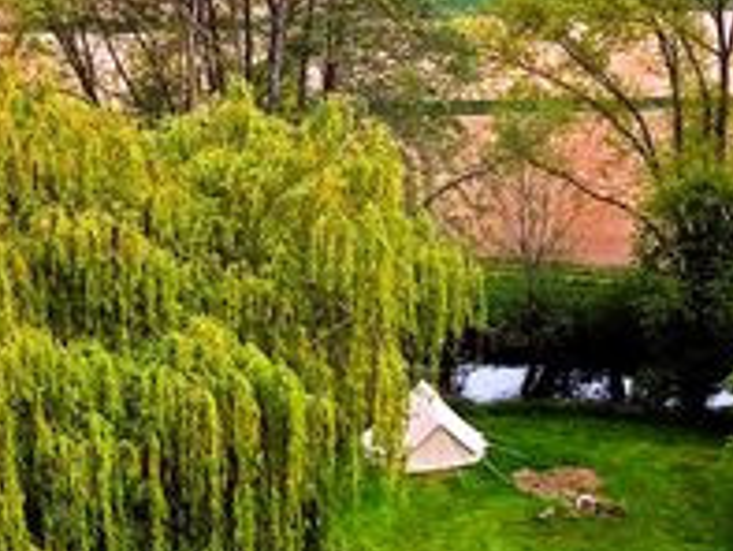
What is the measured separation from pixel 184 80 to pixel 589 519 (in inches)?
426

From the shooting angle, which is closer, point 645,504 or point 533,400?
point 645,504

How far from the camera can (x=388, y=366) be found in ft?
46.5

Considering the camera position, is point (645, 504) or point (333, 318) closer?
point (333, 318)

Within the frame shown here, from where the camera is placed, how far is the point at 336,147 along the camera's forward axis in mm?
14996

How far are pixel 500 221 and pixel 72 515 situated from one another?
70.6 feet

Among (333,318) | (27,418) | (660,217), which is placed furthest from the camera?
(660,217)

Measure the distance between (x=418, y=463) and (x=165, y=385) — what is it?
10.4 meters

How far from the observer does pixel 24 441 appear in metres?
11.9

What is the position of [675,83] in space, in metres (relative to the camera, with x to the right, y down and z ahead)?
(5.14, -3.19, 27.47)

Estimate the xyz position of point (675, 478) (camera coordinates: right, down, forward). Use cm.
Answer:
(442, 294, 2317)

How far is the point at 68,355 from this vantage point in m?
12.1

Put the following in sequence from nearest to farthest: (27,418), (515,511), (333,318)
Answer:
1. (27,418)
2. (333,318)
3. (515,511)

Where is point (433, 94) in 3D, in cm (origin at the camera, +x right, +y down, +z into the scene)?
(110, -304, 2729)

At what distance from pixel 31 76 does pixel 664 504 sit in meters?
12.0

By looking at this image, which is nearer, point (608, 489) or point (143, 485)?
point (143, 485)

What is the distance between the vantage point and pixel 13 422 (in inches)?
461

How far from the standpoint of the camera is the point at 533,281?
30.5 metres

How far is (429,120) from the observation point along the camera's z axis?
27435 mm

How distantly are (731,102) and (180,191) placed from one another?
15.7 m

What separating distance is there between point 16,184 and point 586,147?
28.4 meters

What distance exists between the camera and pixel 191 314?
42.8ft

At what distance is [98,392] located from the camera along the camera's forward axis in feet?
40.0
